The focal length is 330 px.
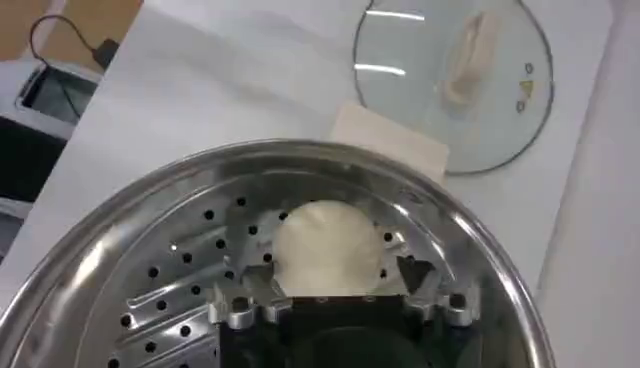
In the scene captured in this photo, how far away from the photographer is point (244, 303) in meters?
0.126

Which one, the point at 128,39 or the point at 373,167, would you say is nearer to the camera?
the point at 373,167

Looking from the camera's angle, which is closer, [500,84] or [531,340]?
[531,340]

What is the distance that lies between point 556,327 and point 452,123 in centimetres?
28.6

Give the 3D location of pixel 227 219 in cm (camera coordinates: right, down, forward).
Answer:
(-6.9, 2.2, 23.7)

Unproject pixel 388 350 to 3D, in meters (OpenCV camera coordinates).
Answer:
(0.022, 0.053, 0.105)

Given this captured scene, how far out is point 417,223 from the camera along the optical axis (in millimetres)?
218

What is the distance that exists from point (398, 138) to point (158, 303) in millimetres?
197

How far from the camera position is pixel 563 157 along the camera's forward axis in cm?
43.8

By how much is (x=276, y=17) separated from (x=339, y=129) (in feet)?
0.968

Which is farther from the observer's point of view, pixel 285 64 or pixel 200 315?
pixel 285 64

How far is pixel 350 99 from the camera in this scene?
41.8 centimetres

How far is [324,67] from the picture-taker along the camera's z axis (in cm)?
42.0

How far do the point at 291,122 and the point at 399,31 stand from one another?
7.61 inches

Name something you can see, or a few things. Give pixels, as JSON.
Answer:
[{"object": "pale cream steamed bun", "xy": [327, 249]}]

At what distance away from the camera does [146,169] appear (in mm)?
381

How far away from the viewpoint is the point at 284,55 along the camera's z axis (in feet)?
1.368

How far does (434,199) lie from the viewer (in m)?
0.185
